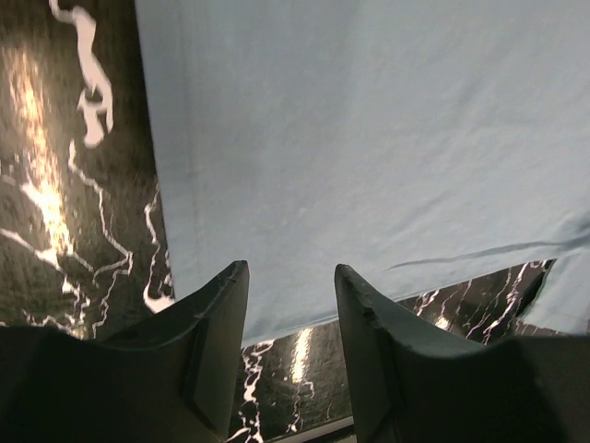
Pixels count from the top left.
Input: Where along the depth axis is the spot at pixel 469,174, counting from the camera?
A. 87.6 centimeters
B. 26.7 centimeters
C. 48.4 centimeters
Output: B.
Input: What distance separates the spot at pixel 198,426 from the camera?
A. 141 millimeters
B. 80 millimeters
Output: B.
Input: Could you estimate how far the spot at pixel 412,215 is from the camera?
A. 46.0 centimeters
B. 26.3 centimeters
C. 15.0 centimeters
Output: B.
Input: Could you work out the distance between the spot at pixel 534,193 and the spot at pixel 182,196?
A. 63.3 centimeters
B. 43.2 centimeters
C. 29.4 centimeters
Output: C.
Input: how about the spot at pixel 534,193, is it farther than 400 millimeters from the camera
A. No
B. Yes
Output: A.
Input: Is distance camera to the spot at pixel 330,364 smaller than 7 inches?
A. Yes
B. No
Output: B.
